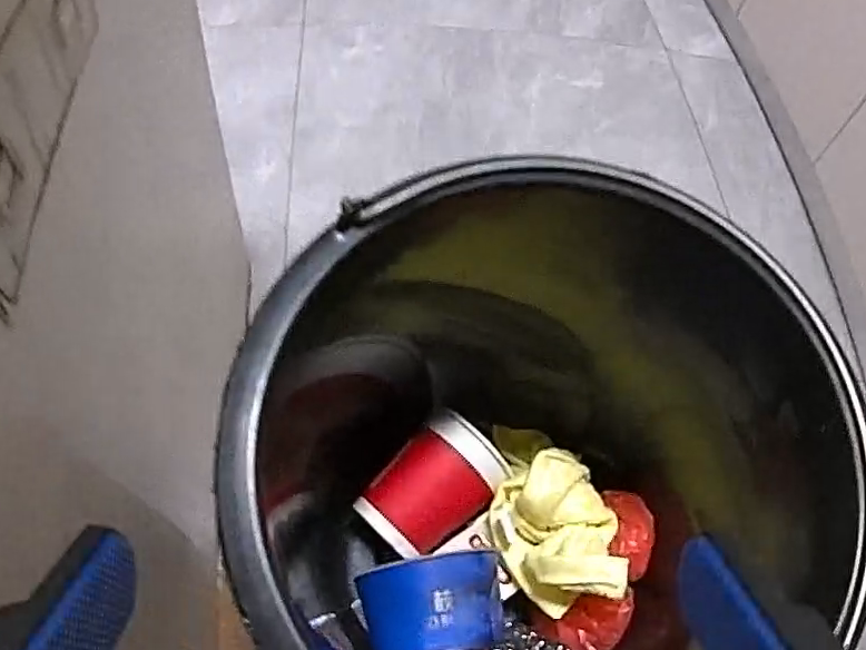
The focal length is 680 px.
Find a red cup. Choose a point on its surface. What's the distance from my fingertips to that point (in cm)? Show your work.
Where the fingertips would meet: at (397, 523), depth ≈ 13.1 cm
Red cup: at (430, 486), depth ≈ 40.1 cm
Ahead = object depth - fingertip depth = 40.1 - 13.1 = 27.0 cm
Right of the fingertips ≈ 1.9 cm
Down from the fingertips ≈ 4.9 cm
Straight-line distance = √(ahead² + right² + down²) = √(27.0² + 1.9² + 4.9²) = 27.5 cm
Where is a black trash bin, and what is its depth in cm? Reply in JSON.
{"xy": [244, 475], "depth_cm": 21.0}
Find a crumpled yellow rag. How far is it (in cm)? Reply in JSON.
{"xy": [561, 525], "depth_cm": 38.1}
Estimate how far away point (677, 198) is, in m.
0.258
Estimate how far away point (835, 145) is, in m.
1.008
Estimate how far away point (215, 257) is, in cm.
72.8
